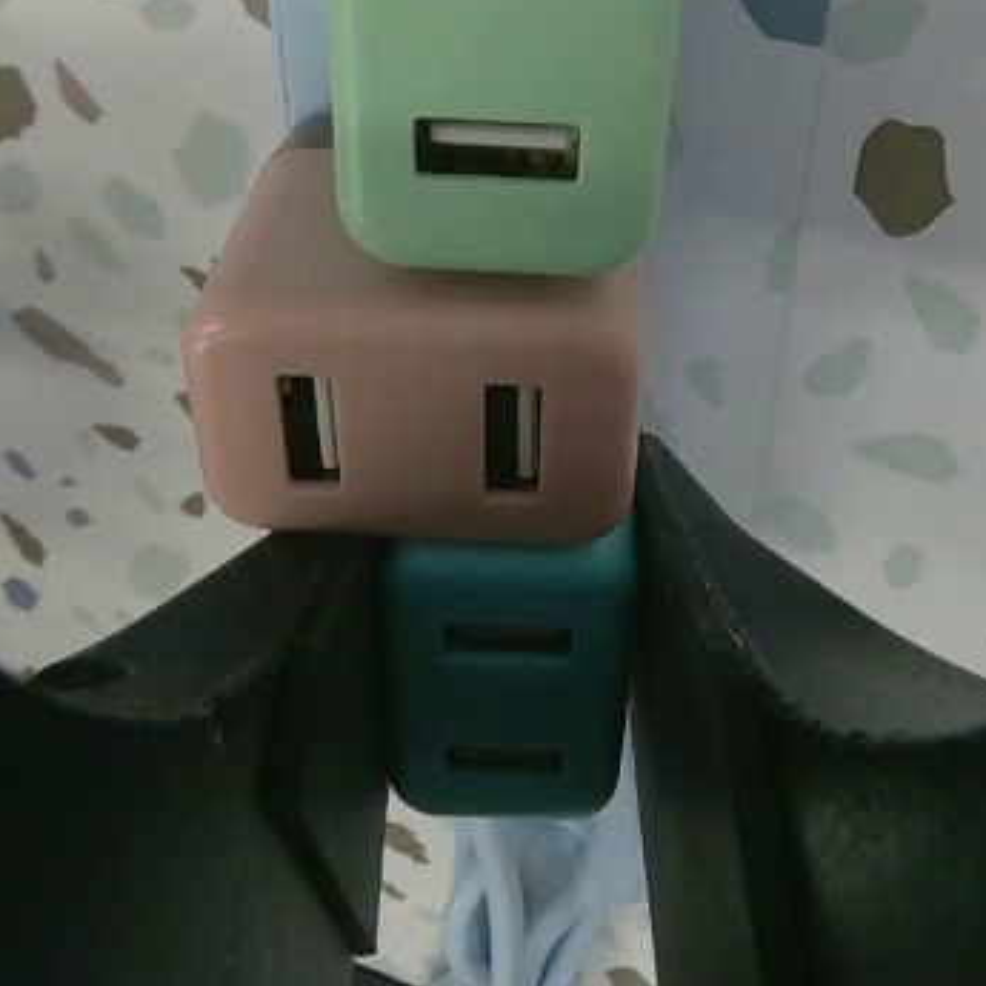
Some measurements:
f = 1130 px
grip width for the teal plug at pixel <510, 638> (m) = 0.016
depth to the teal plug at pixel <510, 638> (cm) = 10.0
